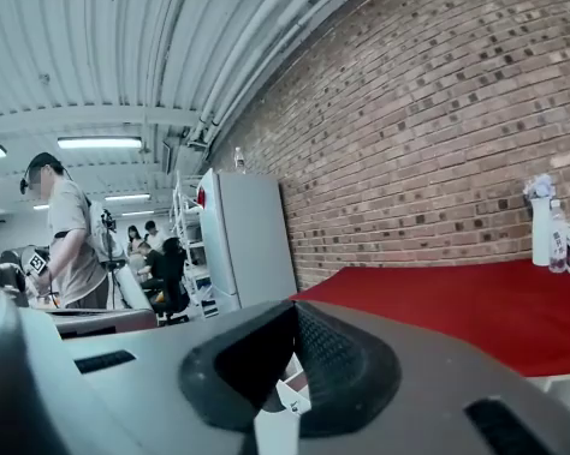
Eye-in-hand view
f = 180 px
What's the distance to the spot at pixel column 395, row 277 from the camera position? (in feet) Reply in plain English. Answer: The photo places the spot at pixel column 395, row 277 at a depth of 2.4 feet.
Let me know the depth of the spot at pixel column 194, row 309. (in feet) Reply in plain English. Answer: Relative to the camera, the spot at pixel column 194, row 309 sits at a depth of 8.4 feet.
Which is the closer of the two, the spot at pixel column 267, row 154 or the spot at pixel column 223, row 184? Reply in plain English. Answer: For the spot at pixel column 267, row 154 versus the spot at pixel column 223, row 184, closer to the camera is the spot at pixel column 223, row 184.
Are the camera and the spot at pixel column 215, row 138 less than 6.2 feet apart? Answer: no
